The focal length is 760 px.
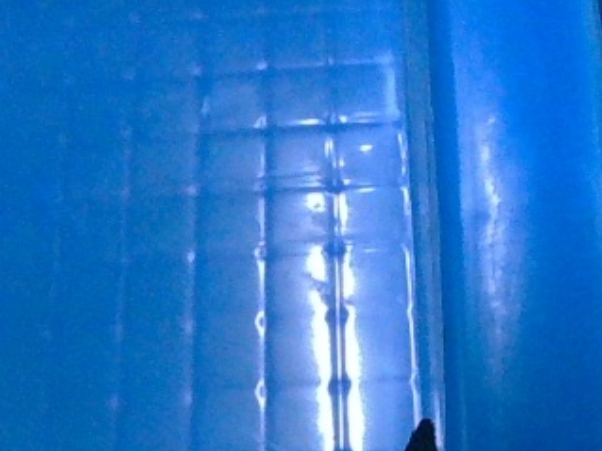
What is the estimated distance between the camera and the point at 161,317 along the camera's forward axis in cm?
23.4

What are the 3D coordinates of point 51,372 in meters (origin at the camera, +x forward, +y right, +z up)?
(0.234, -0.071, -0.043)

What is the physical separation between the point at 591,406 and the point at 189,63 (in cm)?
21.9

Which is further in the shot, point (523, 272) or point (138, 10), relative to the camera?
point (138, 10)

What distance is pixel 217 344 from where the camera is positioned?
0.23m

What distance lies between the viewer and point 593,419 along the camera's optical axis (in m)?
0.06

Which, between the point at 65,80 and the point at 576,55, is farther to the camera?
the point at 65,80

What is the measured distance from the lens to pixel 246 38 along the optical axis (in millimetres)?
262

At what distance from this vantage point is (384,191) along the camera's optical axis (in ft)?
0.77

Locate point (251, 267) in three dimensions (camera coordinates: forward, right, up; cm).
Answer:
(23.4, -1.4, -1.3)

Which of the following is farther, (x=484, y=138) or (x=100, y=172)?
(x=100, y=172)

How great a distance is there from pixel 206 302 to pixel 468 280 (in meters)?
0.17

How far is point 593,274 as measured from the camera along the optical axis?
0.07m

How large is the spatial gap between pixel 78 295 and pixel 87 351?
1.8cm

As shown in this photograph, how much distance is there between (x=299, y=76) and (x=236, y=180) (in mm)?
40

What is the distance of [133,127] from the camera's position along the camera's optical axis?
0.26 metres

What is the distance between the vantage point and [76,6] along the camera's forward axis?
27.7 cm

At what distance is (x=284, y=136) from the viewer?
0.25 m

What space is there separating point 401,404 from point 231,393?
4.9cm

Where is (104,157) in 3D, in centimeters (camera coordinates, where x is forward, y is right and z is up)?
(25.5, -6.1, 2.1)
